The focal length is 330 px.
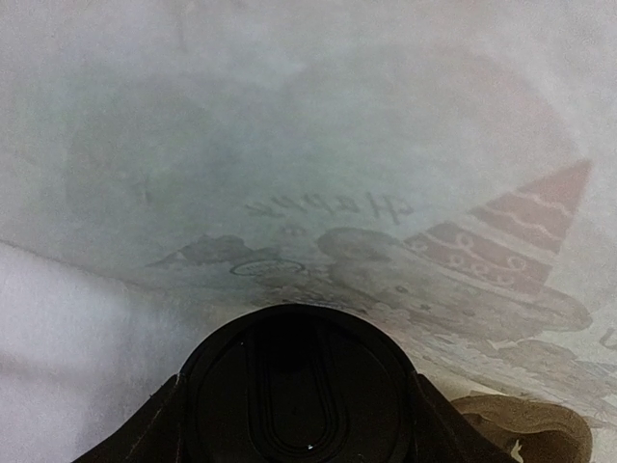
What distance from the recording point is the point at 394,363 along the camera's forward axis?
8.7 cm

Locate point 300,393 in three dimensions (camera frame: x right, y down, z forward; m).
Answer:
(0.000, 0.048, 0.086)

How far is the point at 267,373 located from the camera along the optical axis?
89mm

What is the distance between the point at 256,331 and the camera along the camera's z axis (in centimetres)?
9.5

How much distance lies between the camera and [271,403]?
8.4 centimetres

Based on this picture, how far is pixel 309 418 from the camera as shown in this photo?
0.082 meters

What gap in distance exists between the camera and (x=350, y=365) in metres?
0.090

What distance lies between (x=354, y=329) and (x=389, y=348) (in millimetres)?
12

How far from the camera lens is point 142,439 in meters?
0.057

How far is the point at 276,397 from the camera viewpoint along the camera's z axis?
0.280 ft

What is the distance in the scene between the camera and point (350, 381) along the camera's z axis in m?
0.087

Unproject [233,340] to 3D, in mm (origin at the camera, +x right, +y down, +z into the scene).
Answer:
(-20, 35, 94)

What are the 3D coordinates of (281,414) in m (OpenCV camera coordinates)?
(-0.005, 0.054, 0.083)
